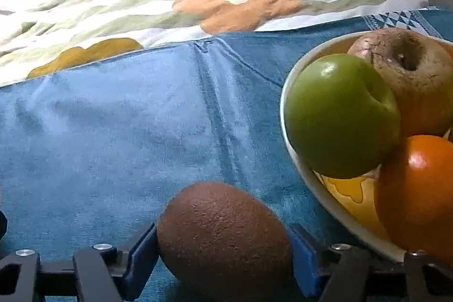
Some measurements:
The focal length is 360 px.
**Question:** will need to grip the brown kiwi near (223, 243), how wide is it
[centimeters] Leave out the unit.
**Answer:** 5.3

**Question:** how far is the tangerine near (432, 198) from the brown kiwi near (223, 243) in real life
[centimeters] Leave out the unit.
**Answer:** 8.3

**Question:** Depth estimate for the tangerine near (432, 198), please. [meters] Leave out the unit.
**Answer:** 0.121

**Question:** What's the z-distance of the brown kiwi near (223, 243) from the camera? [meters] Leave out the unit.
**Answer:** 0.121

